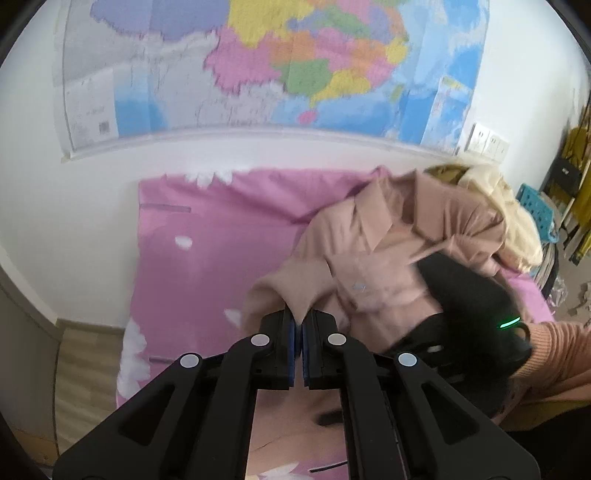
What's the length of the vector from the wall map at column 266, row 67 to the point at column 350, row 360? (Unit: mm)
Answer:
408
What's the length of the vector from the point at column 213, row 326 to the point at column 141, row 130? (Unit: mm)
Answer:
399
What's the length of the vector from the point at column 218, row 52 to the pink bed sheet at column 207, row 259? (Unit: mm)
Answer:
350
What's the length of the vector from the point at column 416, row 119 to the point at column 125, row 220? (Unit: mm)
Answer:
711
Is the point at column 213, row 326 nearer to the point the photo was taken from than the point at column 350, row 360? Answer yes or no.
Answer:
No.
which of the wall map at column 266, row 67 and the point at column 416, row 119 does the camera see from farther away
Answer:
point at column 416, row 119
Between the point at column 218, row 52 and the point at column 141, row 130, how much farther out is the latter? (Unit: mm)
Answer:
77
